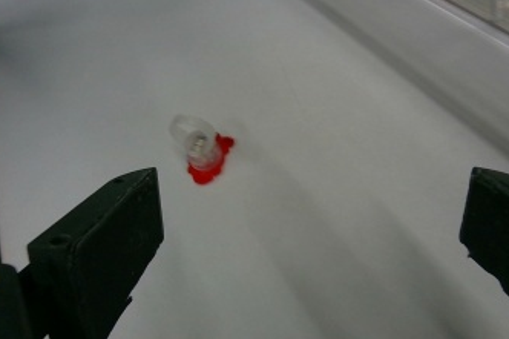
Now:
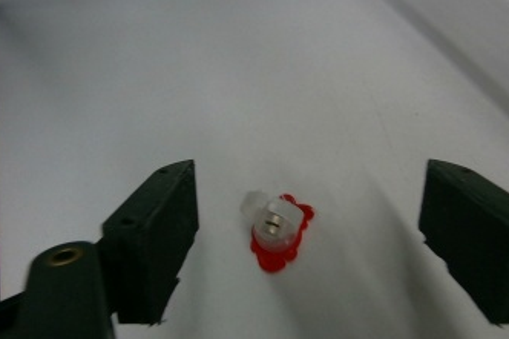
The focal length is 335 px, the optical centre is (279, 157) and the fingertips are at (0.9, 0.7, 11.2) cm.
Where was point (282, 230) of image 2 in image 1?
[205, 148]
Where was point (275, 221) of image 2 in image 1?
[199, 143]
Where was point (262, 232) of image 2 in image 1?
[191, 151]
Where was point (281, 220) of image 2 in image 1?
[204, 141]
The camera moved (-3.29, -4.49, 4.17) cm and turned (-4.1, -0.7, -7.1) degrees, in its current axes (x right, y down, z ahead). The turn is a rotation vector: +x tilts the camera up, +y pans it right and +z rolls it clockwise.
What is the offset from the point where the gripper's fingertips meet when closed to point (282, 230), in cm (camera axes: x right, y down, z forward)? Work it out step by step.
In image 1: (205, 148)
Lens distortion: small
Without the rotation = (205, 148) rotated by (4.1, 0.7, 7.1) degrees = (212, 115)
Parallax in y = 115 - 230 = -115 px
Pixels from centre = 115 - 157 = -42 px
Depth = (focal length × move down - pixels from centre × move ahead) / parallax = (335 × (-4.49) - (-42) × 4.17) / (-115) = (-1504.15 - (-175.14)) / (-115) = -1329.01 / (-115) = 11.6 cm
Right of the camera = (x - centre x) × depth / focal length = (282 - 279) × 11.6 / 335 = 0.1 cm
Down from the camera = (y - centre y) × depth / focal length = (230 - 157) × 11.6 / 335 = 2.5 cm
From the fingertips = (right, down, depth) - fingertips = (0.1, 2.5, 11.6) - (0.9, 0.7, 11.2) = (-0.8, 1.8, 0.4) cm
Would the fingertips close on that exact spot? no
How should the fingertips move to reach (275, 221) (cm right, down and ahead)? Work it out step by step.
In image 1: (199, 143)
Lens distortion: small
Without the rotation = (199, 143) rotated by (4.1, 0.7, 7.1) degrees = (207, 109)
Parallax in y = 109 - 221 = -112 px
Pixels from centre = 109 - 157 = -48 px
Depth = (focal length × move down - pixels from centre × move ahead) / parallax = (335 × (-4.49) - (-48) × 4.17) / (-112) = (-1504.15 - (-200.16)) / (-112) = -1303.99 / (-112) = 11.6 cm
Right of the camera = (x - centre x) × depth / focal length = (275 - 279) × 11.6 / 335 = -0.1 cm
Down from the camera = (y - centre y) × depth / focal length = (221 - 157) × 11.6 / 335 = 2.2 cm
From the fingertips = (right, down, depth) - fingertips = (-0.1, 2.2, 11.6) - (0.9, 0.7, 11.2) = (-1.0, 1.5, 0.4) cm
Would the fingertips close on that exact spot? maybe
